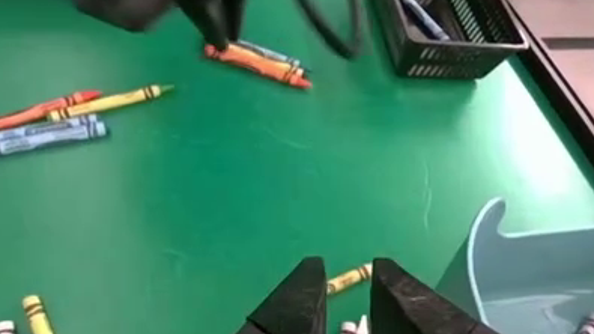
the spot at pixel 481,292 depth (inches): 12
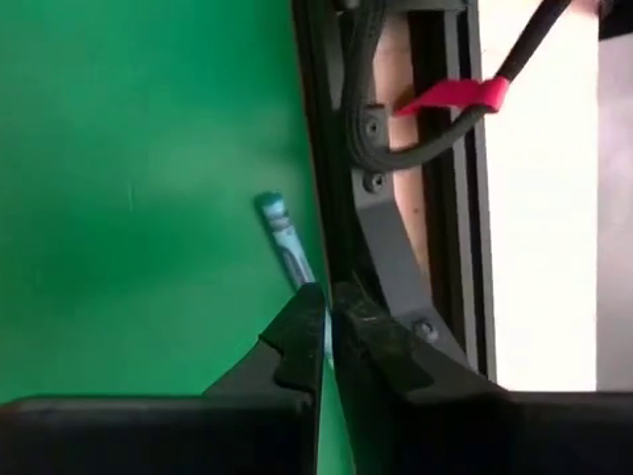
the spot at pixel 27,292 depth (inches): 5
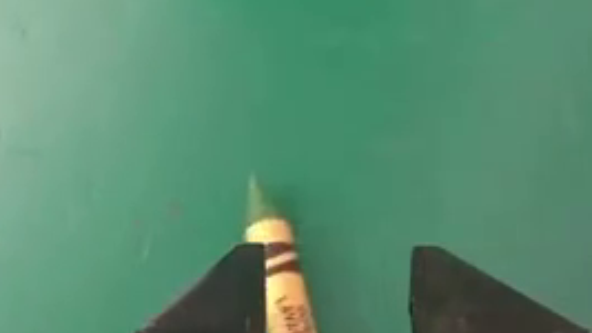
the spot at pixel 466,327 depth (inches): 3
